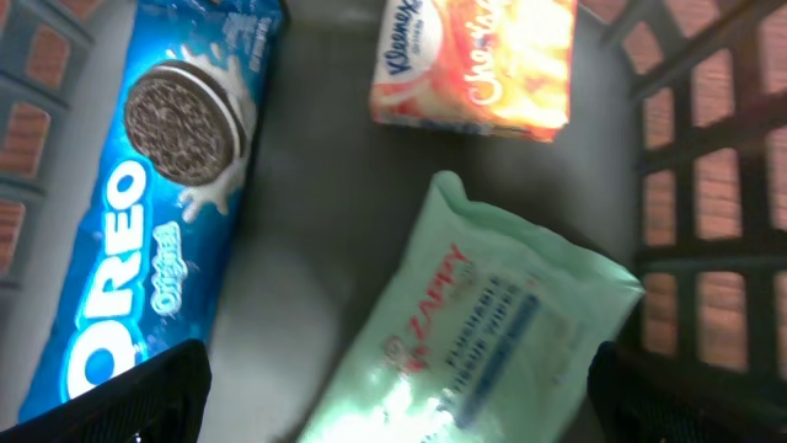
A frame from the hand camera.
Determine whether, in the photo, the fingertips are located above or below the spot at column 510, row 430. above
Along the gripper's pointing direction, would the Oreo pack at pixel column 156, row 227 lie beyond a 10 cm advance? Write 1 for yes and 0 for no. 0
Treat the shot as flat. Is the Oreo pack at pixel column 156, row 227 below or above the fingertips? above
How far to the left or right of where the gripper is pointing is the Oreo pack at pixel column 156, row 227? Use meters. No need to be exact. 0.08 m to the left
